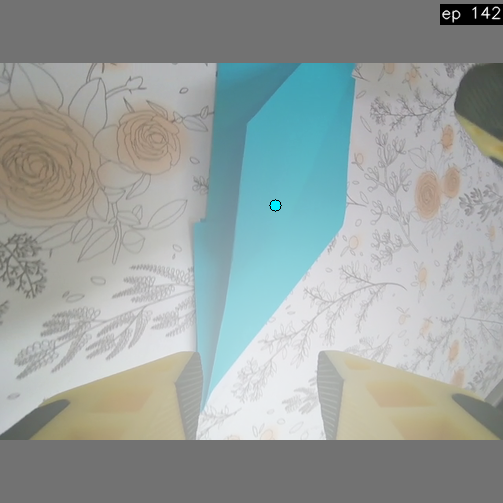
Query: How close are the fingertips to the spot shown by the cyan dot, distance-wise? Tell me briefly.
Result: 8.3 cm, roughly.
